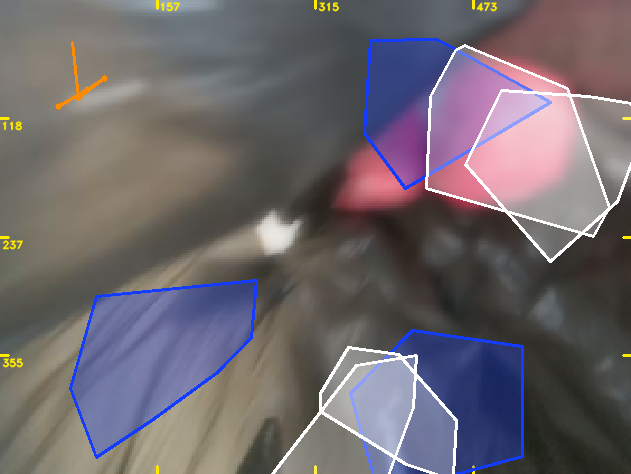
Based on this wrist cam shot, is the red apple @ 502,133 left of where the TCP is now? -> No
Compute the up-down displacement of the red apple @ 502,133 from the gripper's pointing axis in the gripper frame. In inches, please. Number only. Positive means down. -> -1.5
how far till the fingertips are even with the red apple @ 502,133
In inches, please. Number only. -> 4.4
